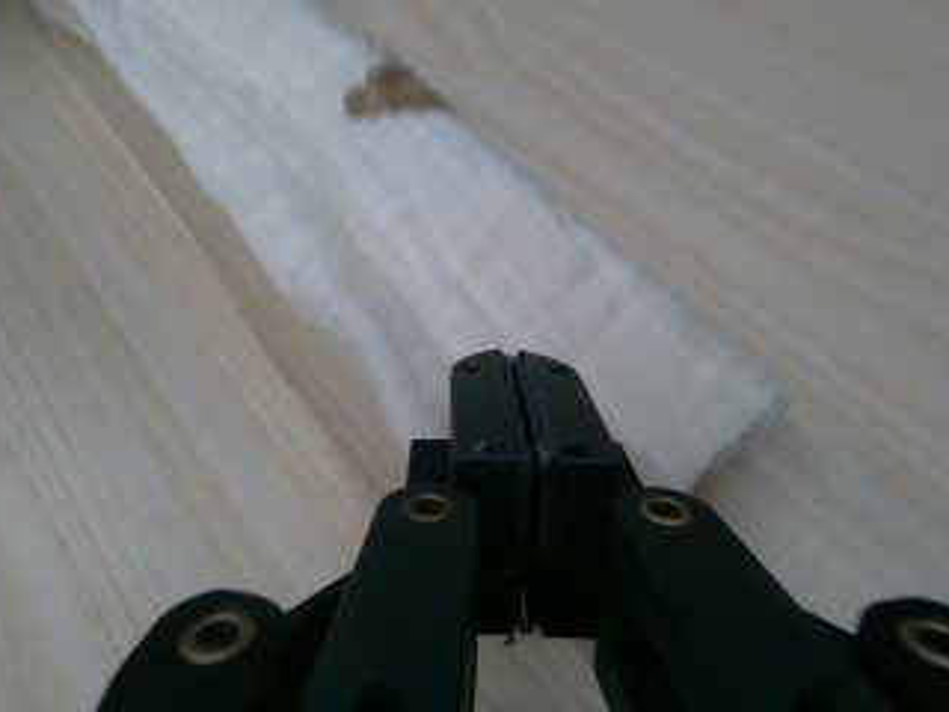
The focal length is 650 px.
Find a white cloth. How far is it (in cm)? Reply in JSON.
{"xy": [434, 259], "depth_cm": 14.3}
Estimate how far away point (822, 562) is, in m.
0.123
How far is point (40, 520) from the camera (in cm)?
13.9
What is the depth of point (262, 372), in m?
0.154
